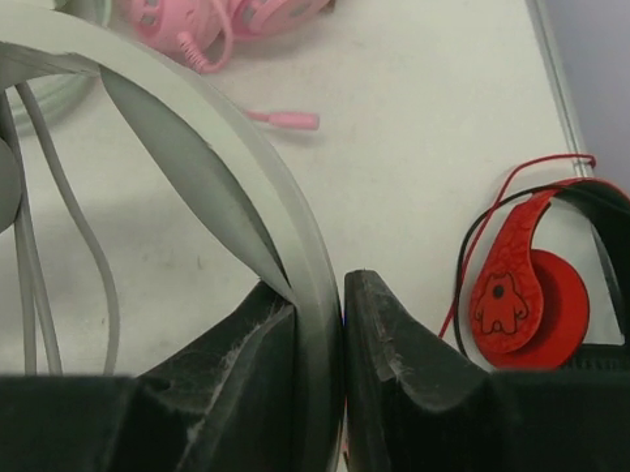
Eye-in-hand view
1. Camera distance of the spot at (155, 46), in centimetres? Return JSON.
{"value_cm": 34.5}
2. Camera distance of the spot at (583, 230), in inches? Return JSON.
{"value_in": 18.6}
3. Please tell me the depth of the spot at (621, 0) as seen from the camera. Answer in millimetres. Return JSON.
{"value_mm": 480}
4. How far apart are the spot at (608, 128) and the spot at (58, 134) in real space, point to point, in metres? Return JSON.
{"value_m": 0.465}
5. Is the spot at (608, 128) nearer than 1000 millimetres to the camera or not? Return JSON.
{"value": true}
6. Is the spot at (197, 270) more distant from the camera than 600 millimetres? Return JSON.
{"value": false}
